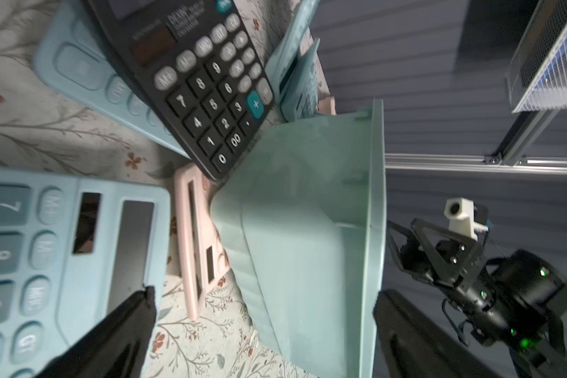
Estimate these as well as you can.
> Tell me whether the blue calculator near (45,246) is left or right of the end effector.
left
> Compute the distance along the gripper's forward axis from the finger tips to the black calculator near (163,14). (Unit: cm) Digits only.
11.2
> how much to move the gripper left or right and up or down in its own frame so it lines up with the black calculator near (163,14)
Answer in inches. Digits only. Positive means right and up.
[-2.5, 4.0]
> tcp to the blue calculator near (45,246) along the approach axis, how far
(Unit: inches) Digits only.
1.2
